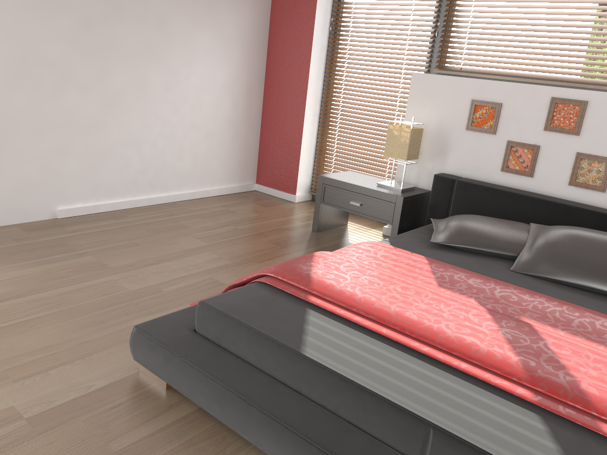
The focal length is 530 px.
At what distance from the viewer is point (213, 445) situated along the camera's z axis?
5.32 ft

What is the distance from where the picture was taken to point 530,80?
344 centimetres

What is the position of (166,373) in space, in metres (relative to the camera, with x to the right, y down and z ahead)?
(-0.47, 0.50, 1.79)

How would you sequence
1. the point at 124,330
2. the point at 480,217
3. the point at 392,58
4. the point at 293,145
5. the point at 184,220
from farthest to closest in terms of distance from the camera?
the point at 293,145 → the point at 392,58 → the point at 184,220 → the point at 480,217 → the point at 124,330

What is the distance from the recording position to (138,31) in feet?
11.9

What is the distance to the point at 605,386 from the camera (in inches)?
59.5

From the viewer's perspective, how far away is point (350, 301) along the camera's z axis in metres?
1.90

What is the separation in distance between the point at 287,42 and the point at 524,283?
298 cm

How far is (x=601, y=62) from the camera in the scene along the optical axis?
3.20 m

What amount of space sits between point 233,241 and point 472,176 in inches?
65.2

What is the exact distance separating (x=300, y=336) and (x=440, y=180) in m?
2.10

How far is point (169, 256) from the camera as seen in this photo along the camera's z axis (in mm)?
3087

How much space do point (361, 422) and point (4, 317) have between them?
63.4 inches

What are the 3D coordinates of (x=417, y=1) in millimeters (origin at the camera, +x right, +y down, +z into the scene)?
(848, -1690, 3928)

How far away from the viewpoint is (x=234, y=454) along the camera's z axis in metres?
1.59

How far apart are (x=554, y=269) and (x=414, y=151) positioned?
1356mm

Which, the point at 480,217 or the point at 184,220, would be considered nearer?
the point at 480,217

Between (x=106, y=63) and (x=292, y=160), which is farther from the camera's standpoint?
(x=292, y=160)

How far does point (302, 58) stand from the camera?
4385 millimetres

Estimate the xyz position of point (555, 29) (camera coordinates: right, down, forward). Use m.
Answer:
(1.59, -1.25, 3.33)

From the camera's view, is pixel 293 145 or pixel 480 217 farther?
pixel 293 145

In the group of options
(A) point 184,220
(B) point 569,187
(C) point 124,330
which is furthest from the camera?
(A) point 184,220

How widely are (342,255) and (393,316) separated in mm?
597
